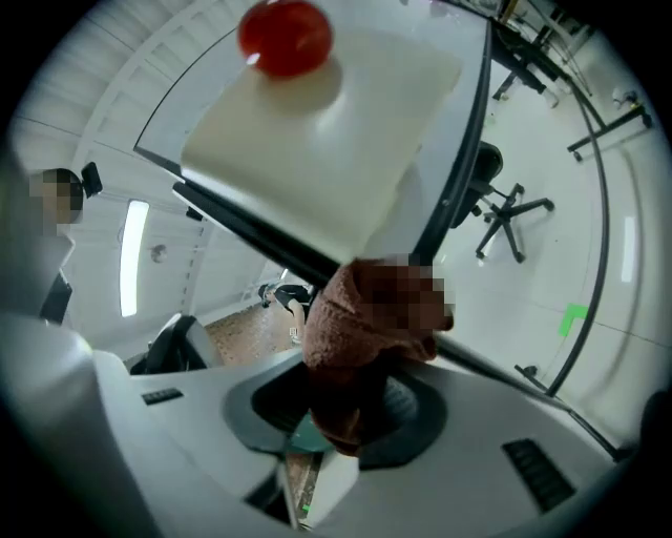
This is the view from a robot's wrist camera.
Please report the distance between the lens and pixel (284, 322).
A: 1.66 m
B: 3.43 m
B
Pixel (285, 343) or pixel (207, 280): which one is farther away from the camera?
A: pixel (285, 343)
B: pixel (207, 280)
A
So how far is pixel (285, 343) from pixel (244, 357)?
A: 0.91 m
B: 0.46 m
A
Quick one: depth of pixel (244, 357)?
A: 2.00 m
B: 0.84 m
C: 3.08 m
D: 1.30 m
A
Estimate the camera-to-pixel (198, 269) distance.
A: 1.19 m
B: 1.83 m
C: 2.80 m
B
